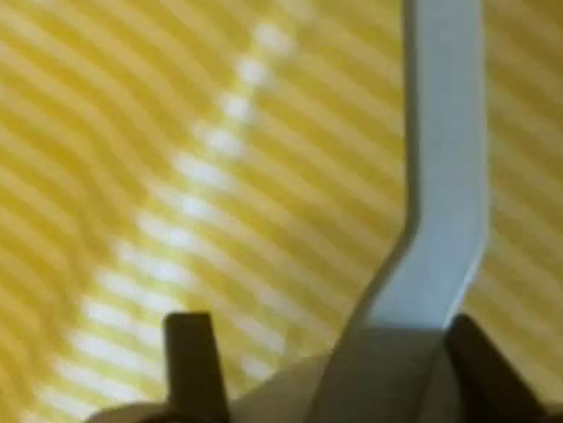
What distance separates the surface at [173, 239] from the camera in centimetres? Round it. Leave out the unit.

24

What distance separates the surface at [353, 255] from the camera in centimetres? Round it. Leave out the unit.

24

What distance separates the surface at [34, 176] from the camera in centimetres? Round it. Leave out the unit.

24

What distance separates the surface at [237, 30] from the camera in centimetres? Round it. Leave out the unit.

23

What distance separates the surface at [342, 188] from the camera in centimetres? Round it. Leave out the unit.

24

What distance separates the surface at [303, 183] from the camera in centimetres? Round it. Leave out the unit.

24

What distance separates the surface at [480, 412] from the camera in centimetres? Round it. Leave out the unit.

15

Estimate how far the surface at [353, 255] lies from the surface at [237, 30] in the physical scene. Measure in centimetres. Round it. Leave out the unit.

6

